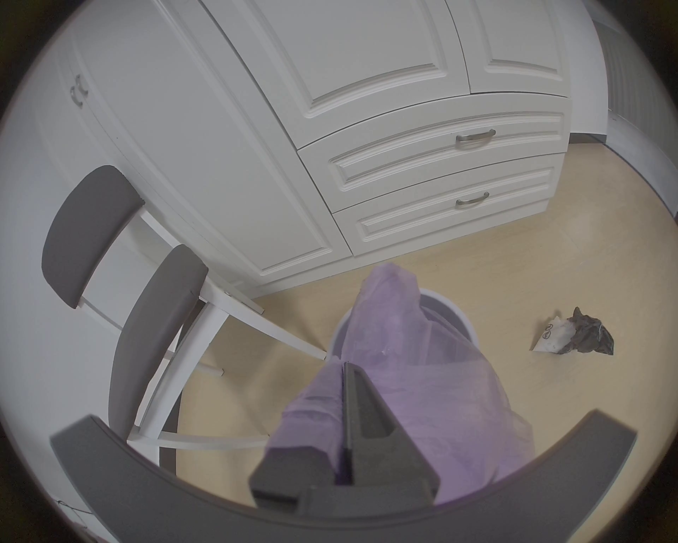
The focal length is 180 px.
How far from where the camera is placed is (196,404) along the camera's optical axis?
58.1 cm

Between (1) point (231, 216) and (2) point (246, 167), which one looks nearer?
(2) point (246, 167)

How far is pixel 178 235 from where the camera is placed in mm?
475

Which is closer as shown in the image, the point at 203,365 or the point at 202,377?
the point at 203,365

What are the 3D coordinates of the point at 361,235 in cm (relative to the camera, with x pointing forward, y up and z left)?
(54.1, 11.0, -6.7)

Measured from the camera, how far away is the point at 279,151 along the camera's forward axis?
13.26 inches

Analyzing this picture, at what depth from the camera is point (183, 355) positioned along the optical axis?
0.214 m

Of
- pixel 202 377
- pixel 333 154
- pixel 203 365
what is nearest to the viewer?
pixel 333 154

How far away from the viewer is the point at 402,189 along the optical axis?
42.2cm

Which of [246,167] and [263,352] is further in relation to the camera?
[263,352]

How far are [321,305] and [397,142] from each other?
54.0 centimetres

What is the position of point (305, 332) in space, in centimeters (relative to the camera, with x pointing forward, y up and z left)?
(60.4, -20.6, 11.4)

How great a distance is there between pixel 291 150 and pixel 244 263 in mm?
422

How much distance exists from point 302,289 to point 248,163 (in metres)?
0.494

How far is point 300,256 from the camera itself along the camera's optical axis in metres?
0.604

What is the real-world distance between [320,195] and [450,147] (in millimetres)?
332

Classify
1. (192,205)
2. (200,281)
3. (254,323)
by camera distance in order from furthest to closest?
(192,205), (254,323), (200,281)

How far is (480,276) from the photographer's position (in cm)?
46.6

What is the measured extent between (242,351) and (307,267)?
444mm

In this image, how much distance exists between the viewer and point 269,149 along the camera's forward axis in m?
0.332

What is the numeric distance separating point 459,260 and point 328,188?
0.458 metres

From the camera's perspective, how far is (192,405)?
0.587m

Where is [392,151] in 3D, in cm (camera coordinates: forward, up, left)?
(34.7, 26.2, -11.8)
